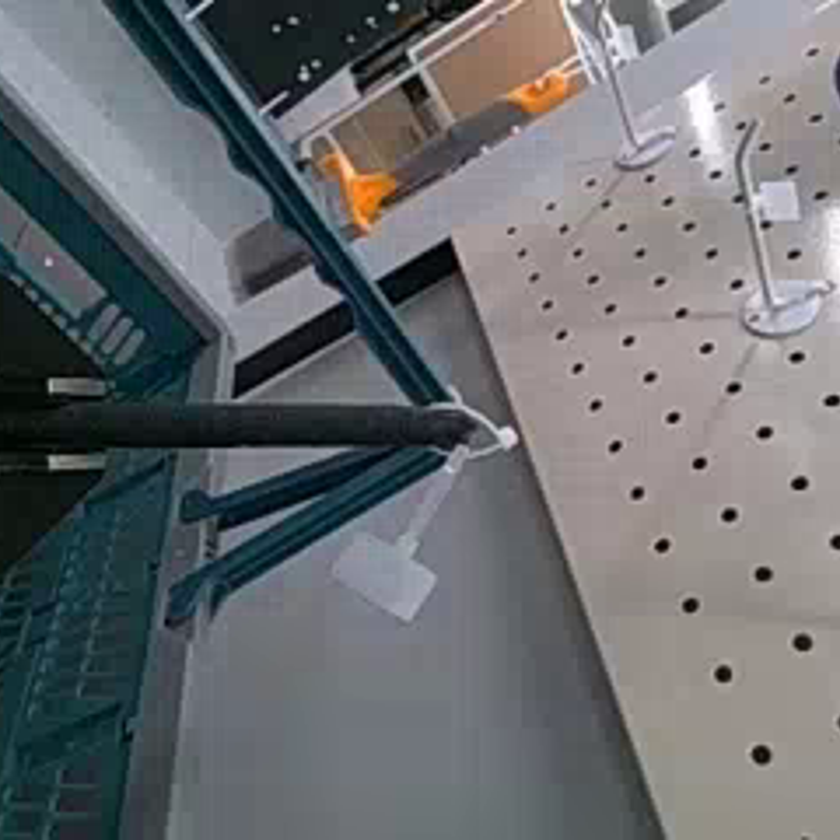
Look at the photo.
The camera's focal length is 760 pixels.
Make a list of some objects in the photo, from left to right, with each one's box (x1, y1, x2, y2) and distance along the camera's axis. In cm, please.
orange plastic clamp: [318, 154, 399, 234]; 46.1 cm
orange plastic clamp: [504, 70, 574, 116]; 42.3 cm
white pegboard hook: [735, 119, 833, 340]; 34.6 cm

